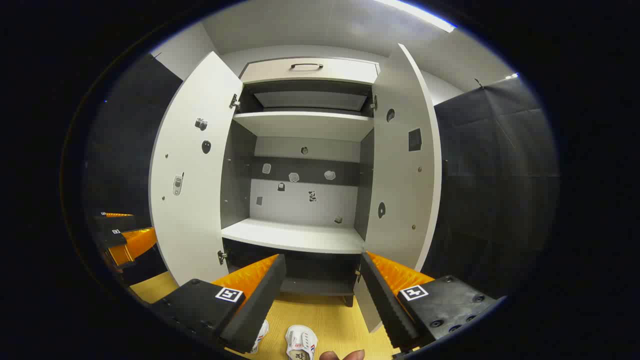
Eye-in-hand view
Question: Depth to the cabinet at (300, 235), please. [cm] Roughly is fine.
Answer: roughly 54 centimetres

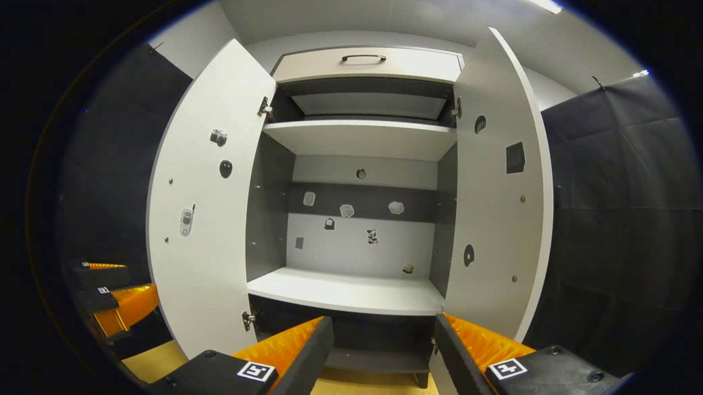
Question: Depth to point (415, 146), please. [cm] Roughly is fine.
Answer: roughly 57 centimetres

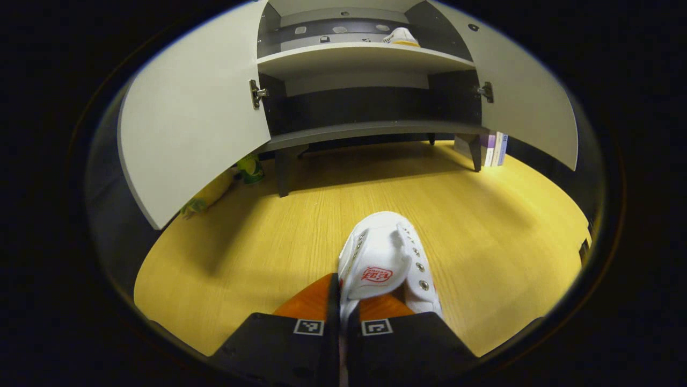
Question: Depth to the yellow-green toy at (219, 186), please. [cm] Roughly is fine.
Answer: roughly 36 centimetres

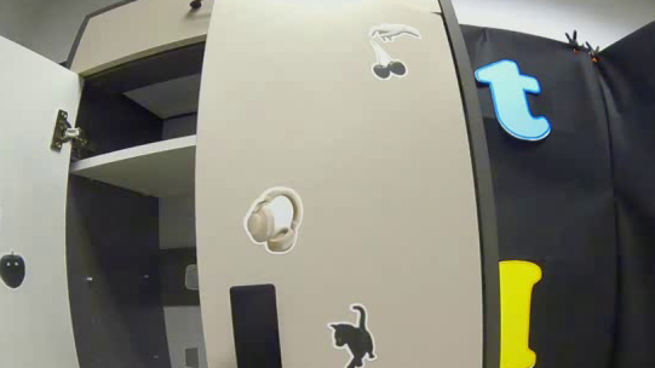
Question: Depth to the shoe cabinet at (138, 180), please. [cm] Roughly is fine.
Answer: roughly 56 centimetres

